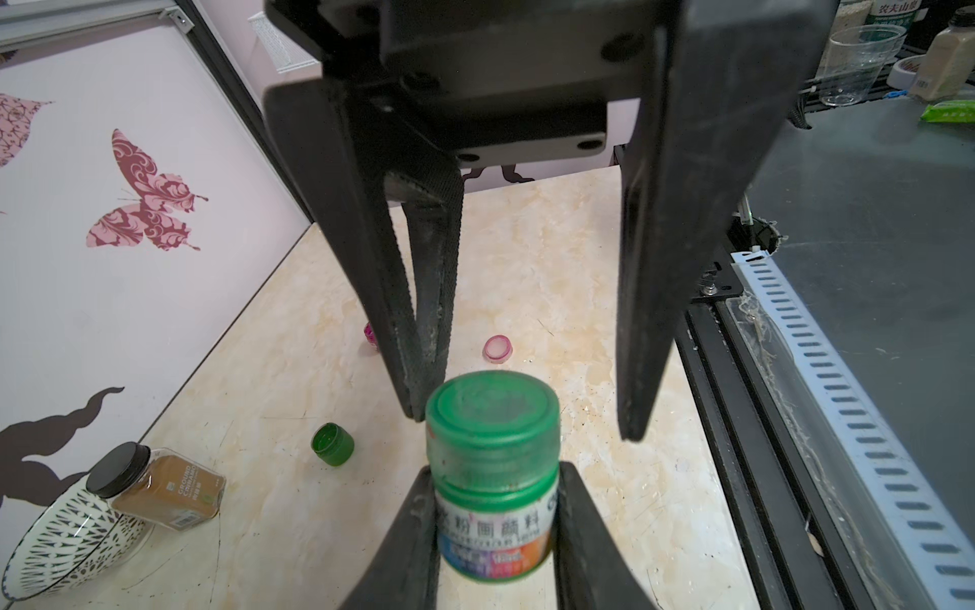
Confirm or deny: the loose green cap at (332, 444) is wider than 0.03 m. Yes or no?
yes
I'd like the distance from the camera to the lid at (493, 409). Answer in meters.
0.083
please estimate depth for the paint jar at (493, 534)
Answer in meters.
0.077
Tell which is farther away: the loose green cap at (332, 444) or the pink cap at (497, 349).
pink cap
